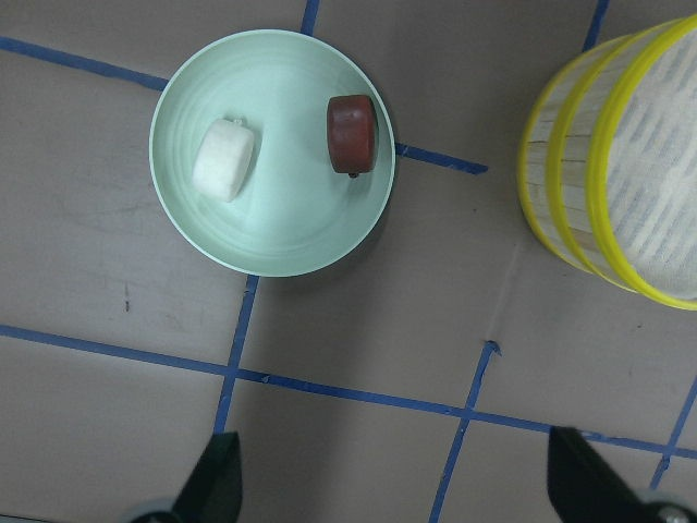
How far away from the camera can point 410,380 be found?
52.3 cm

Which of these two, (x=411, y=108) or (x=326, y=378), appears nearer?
(x=411, y=108)

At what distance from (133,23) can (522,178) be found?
13.84 inches

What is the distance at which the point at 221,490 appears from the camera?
121mm

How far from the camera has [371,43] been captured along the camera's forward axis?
1.404ft

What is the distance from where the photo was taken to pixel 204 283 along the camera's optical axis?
0.467m

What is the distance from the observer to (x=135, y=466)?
51.1 cm

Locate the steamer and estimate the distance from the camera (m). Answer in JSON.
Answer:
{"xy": [595, 151], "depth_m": 0.349}

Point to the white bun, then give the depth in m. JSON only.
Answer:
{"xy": [225, 159], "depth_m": 0.399}

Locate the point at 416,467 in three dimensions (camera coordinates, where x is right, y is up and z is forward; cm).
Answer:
(6.4, -22.5, 55.2)

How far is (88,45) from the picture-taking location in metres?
0.403

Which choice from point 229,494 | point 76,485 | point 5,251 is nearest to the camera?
point 229,494

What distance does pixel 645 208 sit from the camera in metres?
0.403

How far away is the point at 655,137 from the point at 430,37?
19.6 centimetres

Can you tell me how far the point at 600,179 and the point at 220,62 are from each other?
30.2 cm

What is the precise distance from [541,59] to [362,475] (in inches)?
17.64

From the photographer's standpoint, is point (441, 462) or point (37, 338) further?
point (441, 462)

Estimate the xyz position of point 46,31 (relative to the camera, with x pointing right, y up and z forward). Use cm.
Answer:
(-24.4, 18.0, 39.7)

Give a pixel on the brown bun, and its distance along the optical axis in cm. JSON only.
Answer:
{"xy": [354, 134], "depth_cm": 40.3}

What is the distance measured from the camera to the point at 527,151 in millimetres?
449
